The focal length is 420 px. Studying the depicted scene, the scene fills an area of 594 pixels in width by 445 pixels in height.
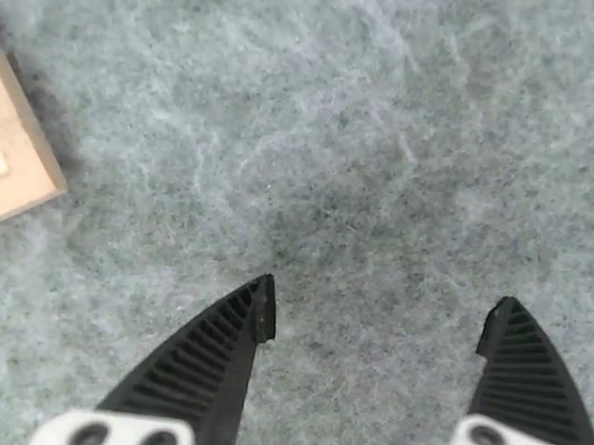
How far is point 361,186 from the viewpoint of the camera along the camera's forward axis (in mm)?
136

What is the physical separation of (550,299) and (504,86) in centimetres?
7.3

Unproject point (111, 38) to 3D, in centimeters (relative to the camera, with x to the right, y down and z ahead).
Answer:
(-5.5, -5.5, 12.9)

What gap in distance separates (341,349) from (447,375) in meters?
0.038

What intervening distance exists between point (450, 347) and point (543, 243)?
0.046 meters

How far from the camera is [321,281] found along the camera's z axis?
0.140 meters

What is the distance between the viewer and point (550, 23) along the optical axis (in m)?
0.131

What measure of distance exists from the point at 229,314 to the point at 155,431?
0.131 feet

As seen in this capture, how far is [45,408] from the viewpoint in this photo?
0.465ft

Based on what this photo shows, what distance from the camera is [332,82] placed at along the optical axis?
0.132 m

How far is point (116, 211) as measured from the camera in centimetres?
13.5

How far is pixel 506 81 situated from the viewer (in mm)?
133

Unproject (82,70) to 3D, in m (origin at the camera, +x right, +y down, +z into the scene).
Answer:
(-0.065, -0.045, 0.130)

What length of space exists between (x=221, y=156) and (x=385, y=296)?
7.1cm

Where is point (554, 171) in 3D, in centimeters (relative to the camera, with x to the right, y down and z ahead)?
(8.5, -1.5, 13.7)

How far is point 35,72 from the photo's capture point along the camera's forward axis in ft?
0.427

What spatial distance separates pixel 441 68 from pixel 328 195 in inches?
2.08

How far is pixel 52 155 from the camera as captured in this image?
0.429ft
